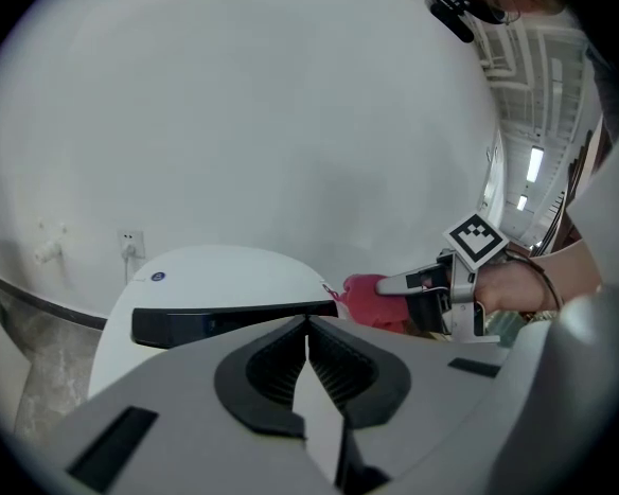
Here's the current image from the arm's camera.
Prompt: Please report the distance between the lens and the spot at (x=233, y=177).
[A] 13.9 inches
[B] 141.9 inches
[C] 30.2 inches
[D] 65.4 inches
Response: A

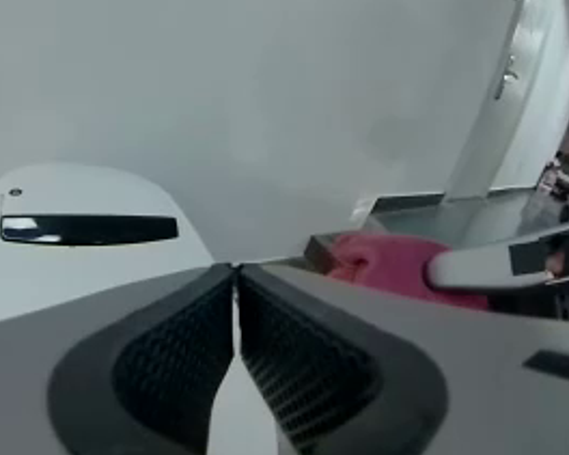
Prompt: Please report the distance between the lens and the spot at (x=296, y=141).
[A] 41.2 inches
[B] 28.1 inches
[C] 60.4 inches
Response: A

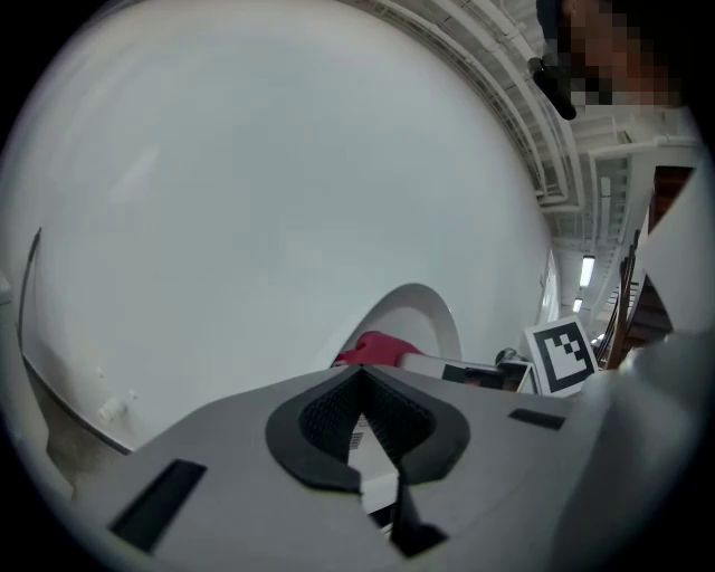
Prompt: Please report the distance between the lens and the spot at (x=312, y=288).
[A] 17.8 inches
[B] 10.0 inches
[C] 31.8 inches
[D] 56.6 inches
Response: B

